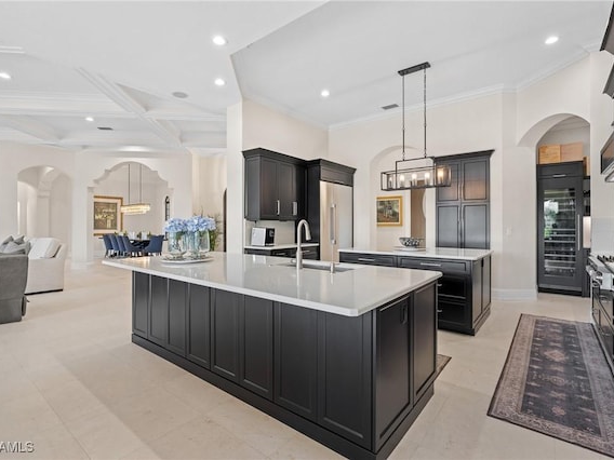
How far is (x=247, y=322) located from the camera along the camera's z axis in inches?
88.0

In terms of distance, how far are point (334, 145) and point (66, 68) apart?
487 cm

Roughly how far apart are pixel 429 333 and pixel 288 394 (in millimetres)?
1070

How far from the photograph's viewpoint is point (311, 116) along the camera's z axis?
6.66 meters

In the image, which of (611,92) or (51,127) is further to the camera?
(51,127)

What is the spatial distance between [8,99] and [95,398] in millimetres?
5822

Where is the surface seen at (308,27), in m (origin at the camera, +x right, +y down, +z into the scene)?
(0.02, -2.24, 3.65)

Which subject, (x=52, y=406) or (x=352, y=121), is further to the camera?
(x=352, y=121)

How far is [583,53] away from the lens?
14.4 feet

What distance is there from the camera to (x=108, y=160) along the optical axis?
898cm

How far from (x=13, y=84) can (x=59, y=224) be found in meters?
7.30

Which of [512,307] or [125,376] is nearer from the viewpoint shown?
[125,376]

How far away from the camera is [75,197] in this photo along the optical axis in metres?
8.75

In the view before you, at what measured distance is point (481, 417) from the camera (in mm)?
2119

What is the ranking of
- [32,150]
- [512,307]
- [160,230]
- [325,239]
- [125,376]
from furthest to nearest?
[160,230] > [32,150] > [325,239] > [512,307] > [125,376]

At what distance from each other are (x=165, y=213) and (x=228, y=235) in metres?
8.65

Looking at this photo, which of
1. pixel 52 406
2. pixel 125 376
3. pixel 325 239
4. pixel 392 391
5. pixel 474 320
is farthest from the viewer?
pixel 325 239

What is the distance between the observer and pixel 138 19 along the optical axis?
2966 mm

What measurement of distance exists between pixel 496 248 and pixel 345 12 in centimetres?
422

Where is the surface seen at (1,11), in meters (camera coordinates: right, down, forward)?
(-2.59, -1.85, 2.78)

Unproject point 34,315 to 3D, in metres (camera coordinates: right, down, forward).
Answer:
(-3.68, 1.16, 4.43)

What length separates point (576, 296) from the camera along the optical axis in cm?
568

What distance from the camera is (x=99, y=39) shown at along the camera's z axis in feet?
10.8
